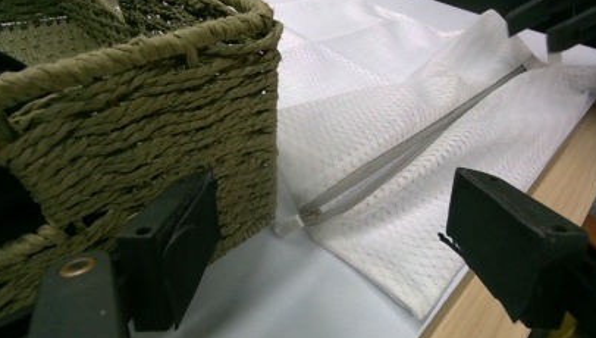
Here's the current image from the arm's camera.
**Question:** Between point column 380, row 58 and point column 240, row 81, which is nearer the lens?
(A) point column 380, row 58
(B) point column 240, row 81
**Answer:** B

**Question:** How far are point column 275, row 215 and point column 263, row 122 from each other?
(A) 135 millimeters
(B) 72 millimeters
(C) 39 millimeters
**Answer:** B

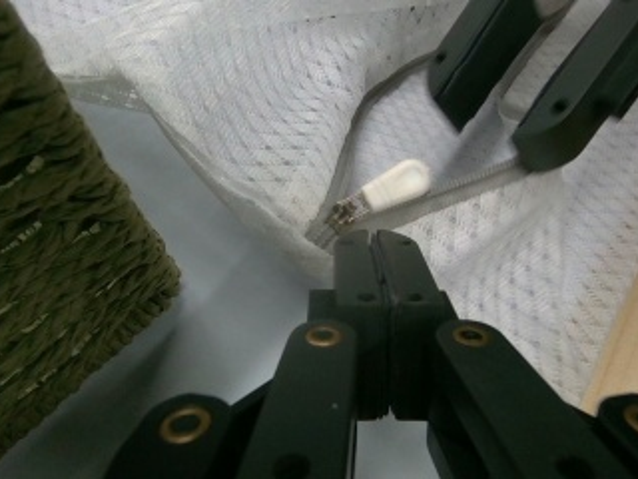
**Question:** Between point column 10, row 178 and point column 78, row 292, which is nearer the lens?
(A) point column 10, row 178
(B) point column 78, row 292
**Answer:** A

**Question:** How far are point column 74, row 180 and point column 38, row 400 from each other?
(A) 212 millimeters
(B) 66 millimeters
(C) 118 millimeters
**Answer:** B

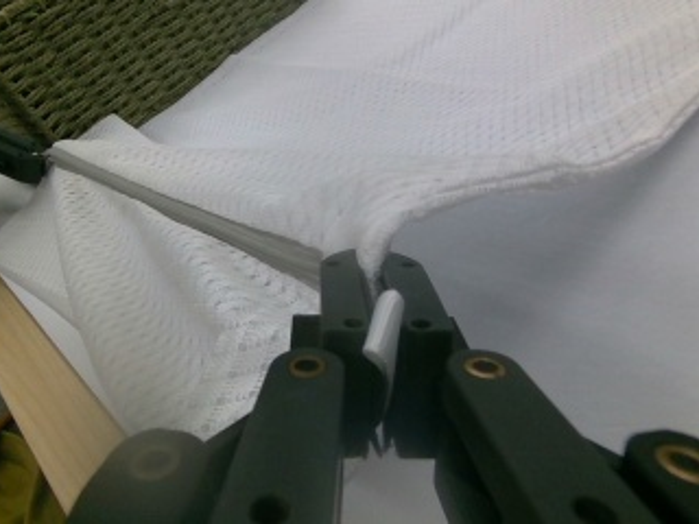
**Question:** Between point column 180, row 81 and point column 466, row 413, which is nearer the lens?
(A) point column 466, row 413
(B) point column 180, row 81
**Answer:** A

**Question:** How far are point column 649, row 149 and point column 582, row 422 from each other?
(A) 30 millimeters
(B) 129 millimeters
(C) 62 millimeters
**Answer:** B

